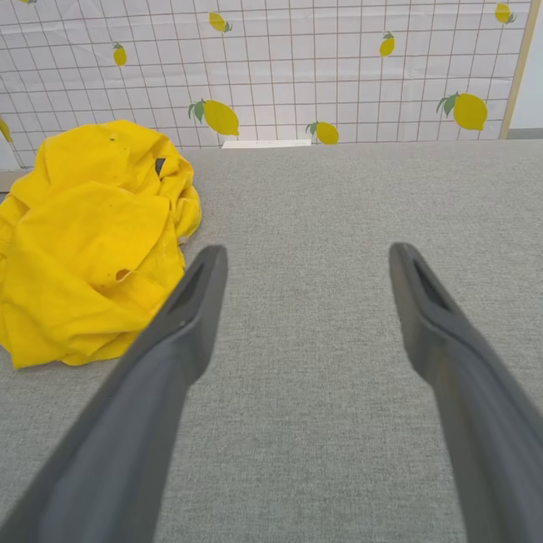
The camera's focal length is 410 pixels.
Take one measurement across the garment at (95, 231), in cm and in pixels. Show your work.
Real size ~ 21.0 cm
Opposite edges: (10, 355), (163, 136)
Size in the image = sqrt((163 - 10)**2 + (355 - 136)**2) = 267 px
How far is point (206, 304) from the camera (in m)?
0.09
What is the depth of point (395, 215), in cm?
34.3
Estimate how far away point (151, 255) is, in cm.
28.0
